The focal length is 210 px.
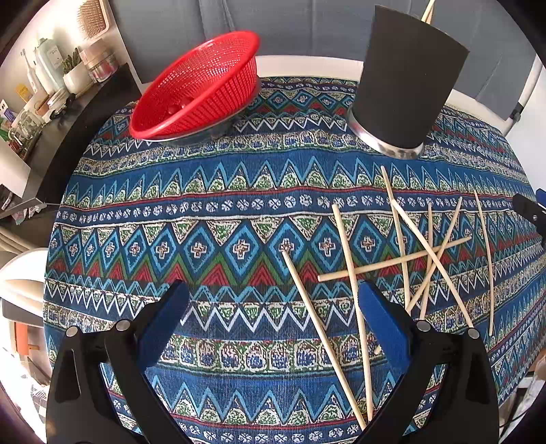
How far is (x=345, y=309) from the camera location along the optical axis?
5.83 inches

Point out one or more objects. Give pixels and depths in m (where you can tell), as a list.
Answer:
- small potted plant (73, 70)
- black shelf (85, 112)
- scattered chopsticks (410, 255): 0.154 m
- hairbrush (95, 17)
- red mesh basket (201, 85)

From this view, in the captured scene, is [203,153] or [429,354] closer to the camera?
[429,354]

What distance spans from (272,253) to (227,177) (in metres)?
0.090

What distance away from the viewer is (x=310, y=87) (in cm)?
26.9

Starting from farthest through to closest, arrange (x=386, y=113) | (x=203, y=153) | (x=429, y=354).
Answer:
(x=203, y=153), (x=386, y=113), (x=429, y=354)

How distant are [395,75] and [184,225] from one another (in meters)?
0.246

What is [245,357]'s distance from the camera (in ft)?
0.442

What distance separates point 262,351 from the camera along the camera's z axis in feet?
0.447

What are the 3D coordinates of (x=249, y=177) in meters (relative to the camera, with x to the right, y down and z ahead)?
(-0.022, -0.043, 0.201)

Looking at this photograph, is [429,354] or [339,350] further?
[339,350]

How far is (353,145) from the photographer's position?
214 millimetres

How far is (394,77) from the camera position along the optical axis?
138mm

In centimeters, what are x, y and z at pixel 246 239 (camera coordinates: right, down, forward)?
(-2.1, 1.4, 17.5)

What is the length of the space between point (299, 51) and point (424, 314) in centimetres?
47.1

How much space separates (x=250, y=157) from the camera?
21.1cm

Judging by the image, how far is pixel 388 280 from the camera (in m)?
0.154

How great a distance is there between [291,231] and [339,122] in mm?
164
